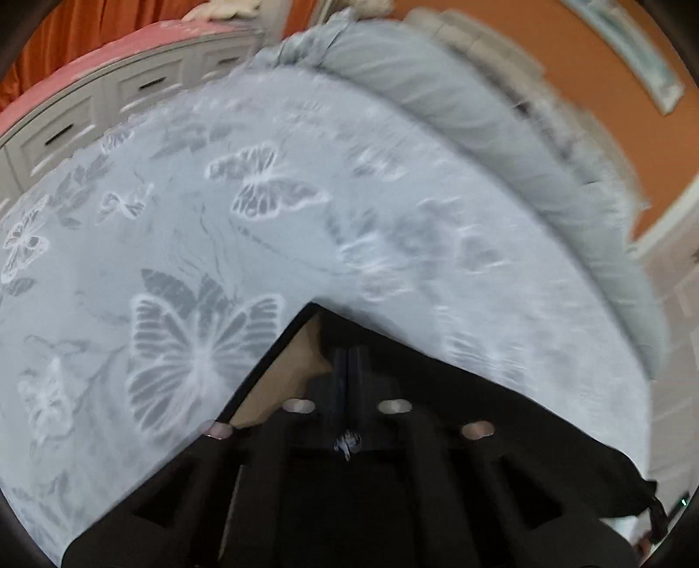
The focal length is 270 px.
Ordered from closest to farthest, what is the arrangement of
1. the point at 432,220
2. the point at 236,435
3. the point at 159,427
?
the point at 236,435, the point at 159,427, the point at 432,220

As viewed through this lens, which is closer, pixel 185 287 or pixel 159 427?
pixel 159 427

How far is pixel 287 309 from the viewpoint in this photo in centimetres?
20.2

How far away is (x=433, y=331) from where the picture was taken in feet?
0.786

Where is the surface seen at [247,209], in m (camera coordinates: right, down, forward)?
(-0.096, -0.071, 0.236)

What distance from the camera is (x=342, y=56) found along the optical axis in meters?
0.509

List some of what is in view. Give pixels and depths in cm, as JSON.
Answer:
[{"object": "rolled grey blanket", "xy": [481, 131], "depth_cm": 51.7}, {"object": "pale blue bedspread", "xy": [262, 245], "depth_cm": 22.3}]

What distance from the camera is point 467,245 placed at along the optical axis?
33.2cm

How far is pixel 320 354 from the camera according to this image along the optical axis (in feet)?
0.617

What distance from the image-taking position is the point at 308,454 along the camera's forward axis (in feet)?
0.209

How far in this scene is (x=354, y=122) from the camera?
41.1cm

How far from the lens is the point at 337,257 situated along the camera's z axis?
0.245 metres

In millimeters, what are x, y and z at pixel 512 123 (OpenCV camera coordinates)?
(430, -420, 513)

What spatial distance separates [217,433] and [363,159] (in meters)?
0.365

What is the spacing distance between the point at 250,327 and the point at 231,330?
0.014 meters

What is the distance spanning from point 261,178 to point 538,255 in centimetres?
48.6

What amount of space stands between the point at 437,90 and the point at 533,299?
52.8 centimetres
